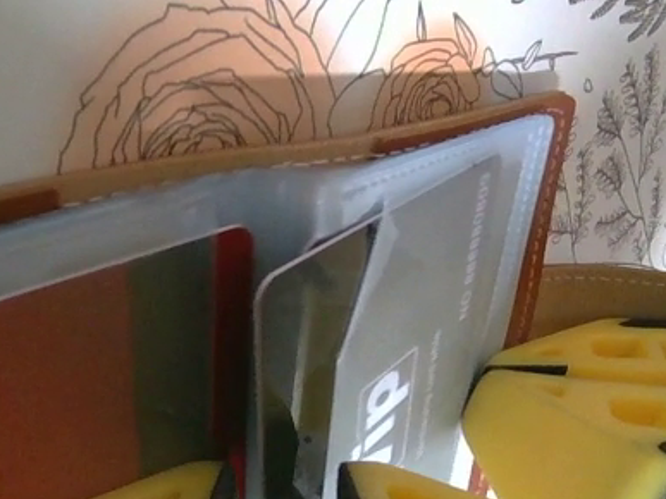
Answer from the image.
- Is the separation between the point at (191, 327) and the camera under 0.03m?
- no
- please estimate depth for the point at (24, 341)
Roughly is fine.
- approx. 0.06m
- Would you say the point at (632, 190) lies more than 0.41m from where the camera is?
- no
